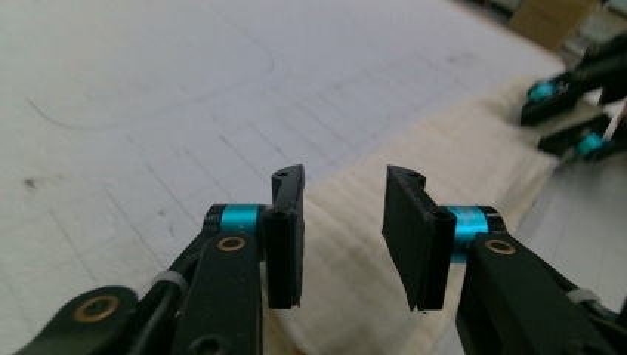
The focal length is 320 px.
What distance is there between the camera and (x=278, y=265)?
74 millimetres

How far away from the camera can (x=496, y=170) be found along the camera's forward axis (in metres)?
0.202

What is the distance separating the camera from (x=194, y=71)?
0.203m

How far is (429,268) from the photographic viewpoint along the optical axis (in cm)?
7.5

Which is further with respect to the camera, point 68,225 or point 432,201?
point 68,225

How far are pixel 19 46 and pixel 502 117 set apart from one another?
0.322 m

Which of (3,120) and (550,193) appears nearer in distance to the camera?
(3,120)

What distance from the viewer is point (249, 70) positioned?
0.219 m

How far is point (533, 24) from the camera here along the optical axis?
8.101 feet

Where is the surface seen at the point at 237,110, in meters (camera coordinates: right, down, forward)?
(-0.045, -0.040, 0.189)

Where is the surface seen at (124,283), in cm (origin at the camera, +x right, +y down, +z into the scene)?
(-6.8, 3.8, 11.5)

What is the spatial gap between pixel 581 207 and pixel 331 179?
0.174 meters

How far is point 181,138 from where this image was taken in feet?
0.542

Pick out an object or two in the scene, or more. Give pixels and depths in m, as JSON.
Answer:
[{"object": "cloth", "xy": [444, 156], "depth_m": 0.205}]

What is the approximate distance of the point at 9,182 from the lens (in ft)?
0.419

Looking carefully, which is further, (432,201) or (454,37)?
(454,37)

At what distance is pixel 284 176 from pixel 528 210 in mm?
175

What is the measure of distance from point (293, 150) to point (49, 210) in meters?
0.111
